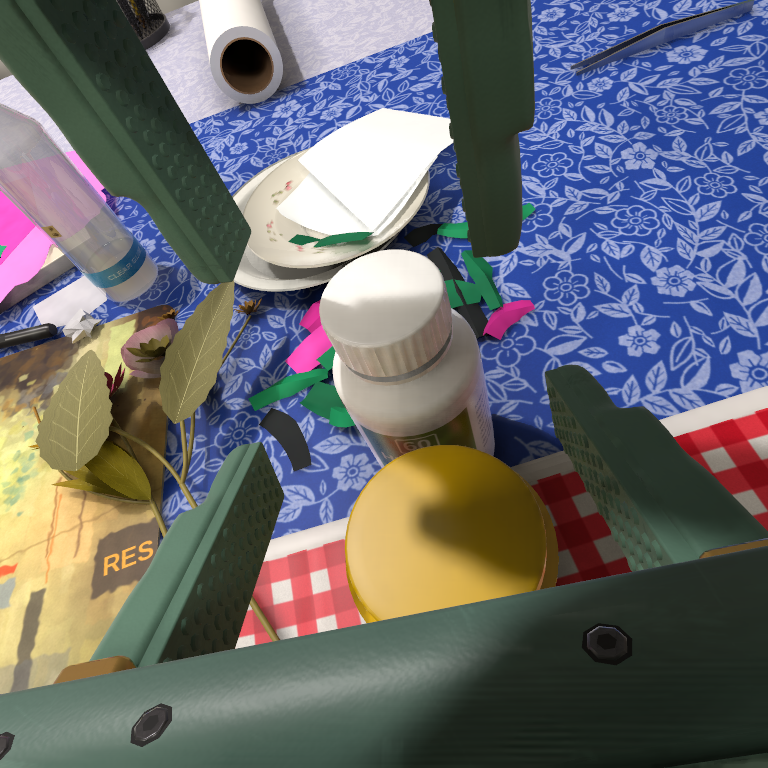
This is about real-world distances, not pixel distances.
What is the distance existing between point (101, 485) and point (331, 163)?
0.746ft

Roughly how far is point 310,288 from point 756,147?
256 millimetres

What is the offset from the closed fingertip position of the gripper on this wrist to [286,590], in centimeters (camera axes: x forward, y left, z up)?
(6.6, 4.7, -7.0)

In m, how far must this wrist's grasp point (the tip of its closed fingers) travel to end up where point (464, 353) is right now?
0.035

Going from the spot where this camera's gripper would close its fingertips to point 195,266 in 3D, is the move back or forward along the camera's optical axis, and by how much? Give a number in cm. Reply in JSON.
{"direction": "back", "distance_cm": 2.0}

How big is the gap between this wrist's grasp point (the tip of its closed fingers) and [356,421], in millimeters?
33

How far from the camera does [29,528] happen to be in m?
0.266

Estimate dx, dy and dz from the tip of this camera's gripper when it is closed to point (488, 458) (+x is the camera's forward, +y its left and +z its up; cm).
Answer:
(0.2, -2.4, -0.7)

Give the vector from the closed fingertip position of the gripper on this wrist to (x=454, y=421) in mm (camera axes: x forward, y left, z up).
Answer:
(21, -16, 3)

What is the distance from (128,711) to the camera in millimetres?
62

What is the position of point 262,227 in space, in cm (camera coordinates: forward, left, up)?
(32.3, 7.4, 9.5)

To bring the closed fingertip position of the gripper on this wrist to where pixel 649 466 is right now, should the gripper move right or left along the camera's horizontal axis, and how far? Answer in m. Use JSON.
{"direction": "right", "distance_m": 0.041}

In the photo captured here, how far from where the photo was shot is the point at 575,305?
0.259 m

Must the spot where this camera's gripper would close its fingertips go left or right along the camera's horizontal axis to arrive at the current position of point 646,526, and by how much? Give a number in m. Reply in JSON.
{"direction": "right", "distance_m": 0.035}

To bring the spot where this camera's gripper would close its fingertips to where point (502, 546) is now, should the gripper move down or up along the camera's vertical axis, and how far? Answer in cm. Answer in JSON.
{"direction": "down", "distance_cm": 2.8}

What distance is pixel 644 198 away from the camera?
28.6cm

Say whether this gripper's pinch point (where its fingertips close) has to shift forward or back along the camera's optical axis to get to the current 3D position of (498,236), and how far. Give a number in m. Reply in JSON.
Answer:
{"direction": "back", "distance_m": 0.040}

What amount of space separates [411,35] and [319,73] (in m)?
0.085

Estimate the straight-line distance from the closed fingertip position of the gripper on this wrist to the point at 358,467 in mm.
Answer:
93

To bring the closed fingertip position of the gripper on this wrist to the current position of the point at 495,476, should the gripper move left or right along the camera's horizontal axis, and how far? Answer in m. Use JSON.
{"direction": "right", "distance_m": 0.025}
